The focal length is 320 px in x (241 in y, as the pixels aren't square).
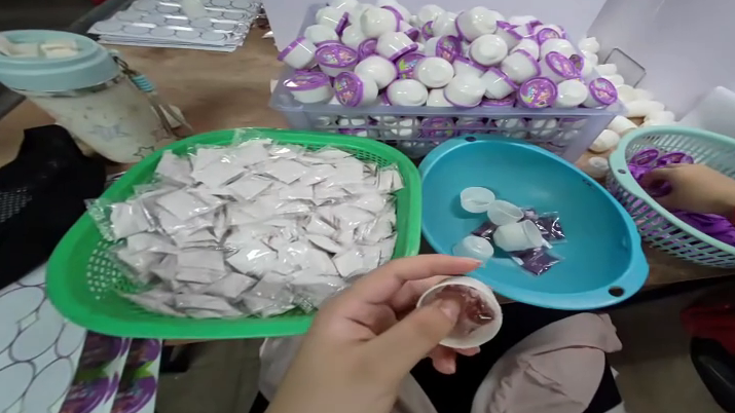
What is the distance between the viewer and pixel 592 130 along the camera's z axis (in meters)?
0.37

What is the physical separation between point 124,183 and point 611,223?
0.49 meters

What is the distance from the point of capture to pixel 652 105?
1.686 feet

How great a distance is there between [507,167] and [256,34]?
2.288ft

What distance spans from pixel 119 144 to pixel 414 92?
36.2 centimetres

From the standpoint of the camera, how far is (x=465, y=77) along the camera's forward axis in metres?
0.32

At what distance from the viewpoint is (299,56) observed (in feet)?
1.20

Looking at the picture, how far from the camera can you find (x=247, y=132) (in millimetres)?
393

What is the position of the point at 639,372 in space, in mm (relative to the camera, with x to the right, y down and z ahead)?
(862, 712, 913)

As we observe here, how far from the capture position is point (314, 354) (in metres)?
0.17

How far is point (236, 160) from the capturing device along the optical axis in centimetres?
37.9

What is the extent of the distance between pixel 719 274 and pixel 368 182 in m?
0.48

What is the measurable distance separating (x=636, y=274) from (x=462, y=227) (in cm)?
19.8

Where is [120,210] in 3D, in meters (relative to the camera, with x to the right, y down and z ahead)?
(-0.202, 0.002, 0.335)

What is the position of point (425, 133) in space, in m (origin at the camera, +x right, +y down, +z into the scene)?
(0.075, -0.124, 0.401)

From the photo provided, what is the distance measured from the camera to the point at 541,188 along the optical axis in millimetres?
390

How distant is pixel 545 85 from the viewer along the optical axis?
12.44 inches
